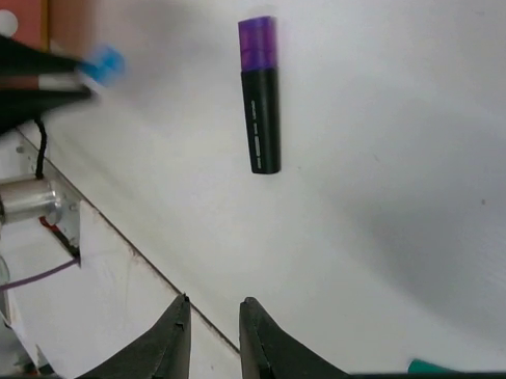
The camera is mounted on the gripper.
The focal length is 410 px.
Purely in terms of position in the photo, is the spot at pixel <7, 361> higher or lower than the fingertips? lower
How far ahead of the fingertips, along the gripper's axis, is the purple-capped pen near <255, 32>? 20.2 cm
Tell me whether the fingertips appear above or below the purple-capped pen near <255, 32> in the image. below
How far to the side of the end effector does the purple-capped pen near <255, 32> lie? 2.6 cm to the right
